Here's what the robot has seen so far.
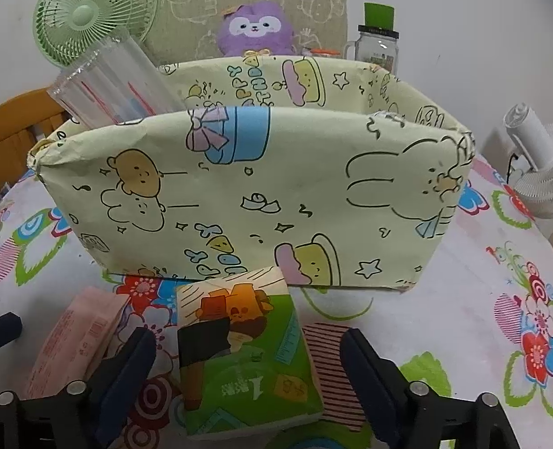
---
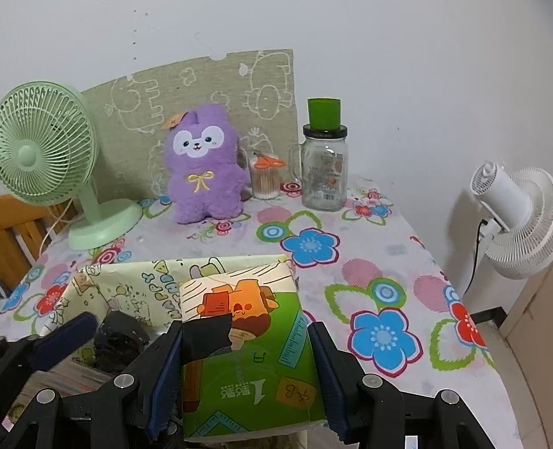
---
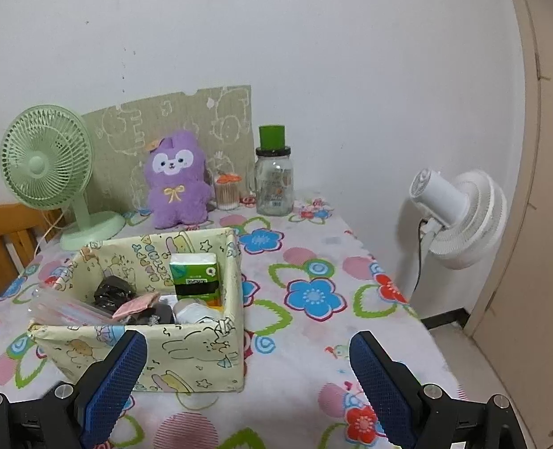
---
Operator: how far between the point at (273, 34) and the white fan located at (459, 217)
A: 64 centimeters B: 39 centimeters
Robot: A
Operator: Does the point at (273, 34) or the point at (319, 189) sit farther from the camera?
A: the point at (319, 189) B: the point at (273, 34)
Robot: A
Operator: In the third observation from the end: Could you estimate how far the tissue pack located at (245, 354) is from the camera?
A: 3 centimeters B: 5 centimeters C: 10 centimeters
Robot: C
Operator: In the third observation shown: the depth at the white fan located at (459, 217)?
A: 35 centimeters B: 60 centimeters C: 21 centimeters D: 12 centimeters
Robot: B
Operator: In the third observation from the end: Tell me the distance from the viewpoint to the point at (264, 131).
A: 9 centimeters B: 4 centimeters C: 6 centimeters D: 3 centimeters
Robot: A
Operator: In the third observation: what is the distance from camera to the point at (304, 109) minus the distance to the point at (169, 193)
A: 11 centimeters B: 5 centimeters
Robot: A
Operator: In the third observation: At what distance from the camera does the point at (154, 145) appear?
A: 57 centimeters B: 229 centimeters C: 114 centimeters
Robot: A
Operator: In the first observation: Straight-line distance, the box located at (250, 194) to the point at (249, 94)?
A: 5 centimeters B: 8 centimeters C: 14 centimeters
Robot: C
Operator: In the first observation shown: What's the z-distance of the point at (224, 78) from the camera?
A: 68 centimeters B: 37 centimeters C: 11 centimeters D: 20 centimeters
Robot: D
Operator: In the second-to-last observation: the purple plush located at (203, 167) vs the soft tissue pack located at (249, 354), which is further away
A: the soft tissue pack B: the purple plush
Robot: B
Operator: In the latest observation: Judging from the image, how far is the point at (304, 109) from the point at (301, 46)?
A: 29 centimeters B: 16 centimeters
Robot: B
